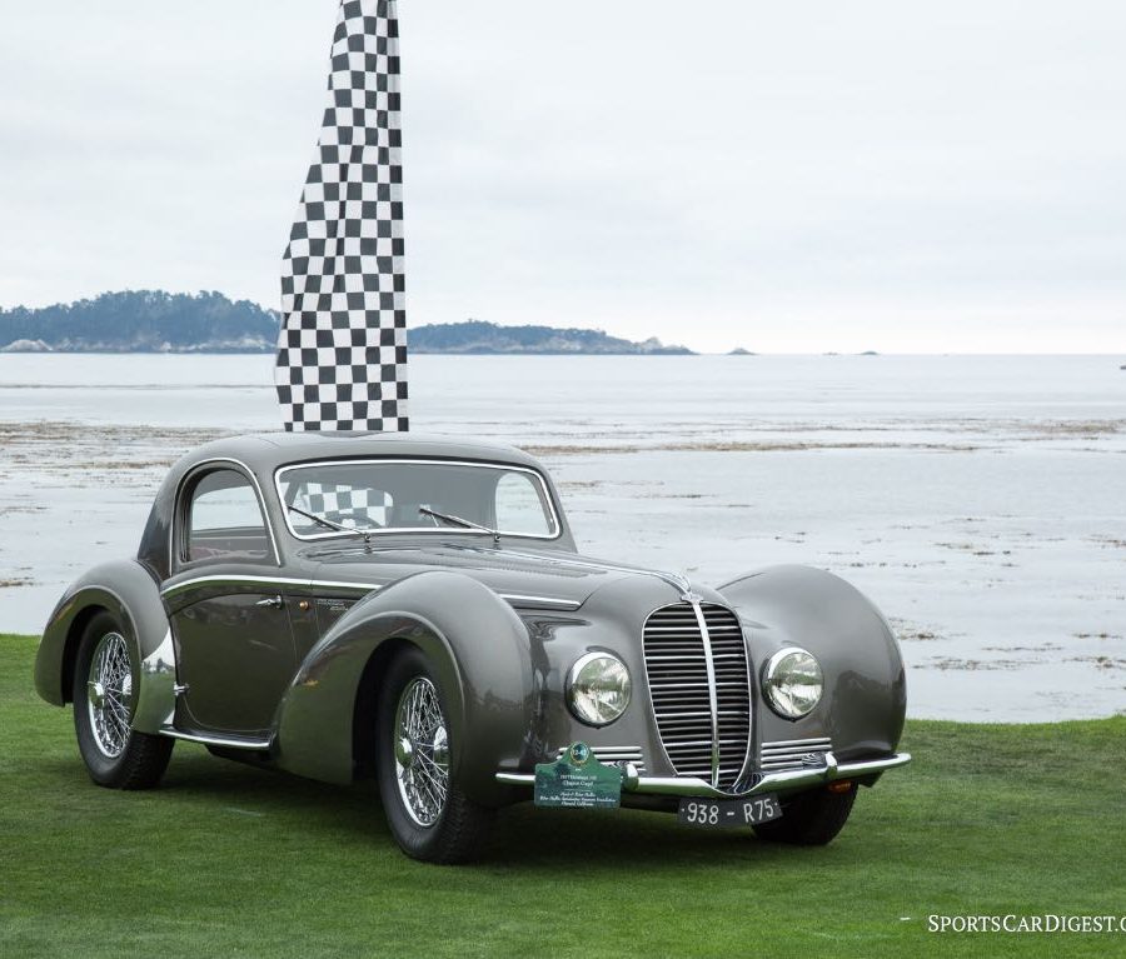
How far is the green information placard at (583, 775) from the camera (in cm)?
1331.2
